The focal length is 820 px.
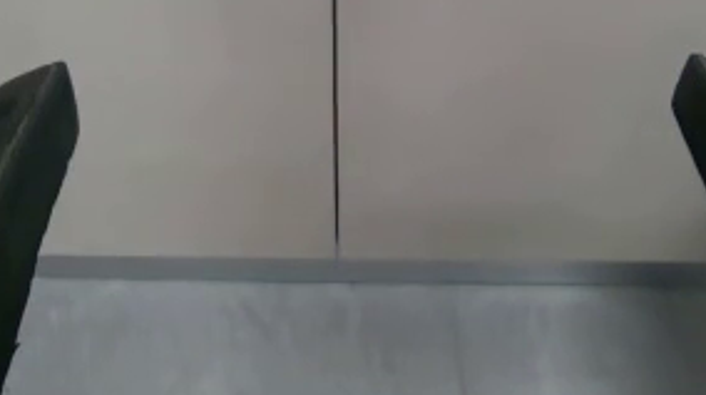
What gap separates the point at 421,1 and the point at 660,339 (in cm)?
50.2

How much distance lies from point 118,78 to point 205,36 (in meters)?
0.082

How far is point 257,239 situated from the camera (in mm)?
776

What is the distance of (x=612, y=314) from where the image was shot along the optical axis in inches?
35.18

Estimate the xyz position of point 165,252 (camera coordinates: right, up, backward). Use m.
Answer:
(-0.182, -0.052, -0.783)

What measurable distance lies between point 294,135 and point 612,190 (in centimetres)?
28.7

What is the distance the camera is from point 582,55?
608 millimetres

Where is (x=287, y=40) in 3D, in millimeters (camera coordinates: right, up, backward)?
(-49, 117, -592)

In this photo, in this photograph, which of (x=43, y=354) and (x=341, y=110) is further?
(x=43, y=354)

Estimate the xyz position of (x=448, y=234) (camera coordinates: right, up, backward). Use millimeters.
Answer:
(89, -34, -774)

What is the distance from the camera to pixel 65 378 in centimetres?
84.3

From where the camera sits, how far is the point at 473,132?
2.200 feet

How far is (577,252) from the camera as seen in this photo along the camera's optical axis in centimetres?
79.3

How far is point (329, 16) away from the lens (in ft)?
1.893

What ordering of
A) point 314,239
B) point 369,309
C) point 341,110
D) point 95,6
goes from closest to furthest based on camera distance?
1. point 95,6
2. point 341,110
3. point 314,239
4. point 369,309

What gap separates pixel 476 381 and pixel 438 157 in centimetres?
27.6

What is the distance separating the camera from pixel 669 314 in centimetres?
89.4

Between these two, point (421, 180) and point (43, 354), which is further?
point (43, 354)

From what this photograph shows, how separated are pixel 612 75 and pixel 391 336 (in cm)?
38.5

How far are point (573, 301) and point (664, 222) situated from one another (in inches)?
6.92

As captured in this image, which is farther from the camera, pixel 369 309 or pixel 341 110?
pixel 369 309

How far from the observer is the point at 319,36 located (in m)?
0.591

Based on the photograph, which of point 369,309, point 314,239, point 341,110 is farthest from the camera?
point 369,309
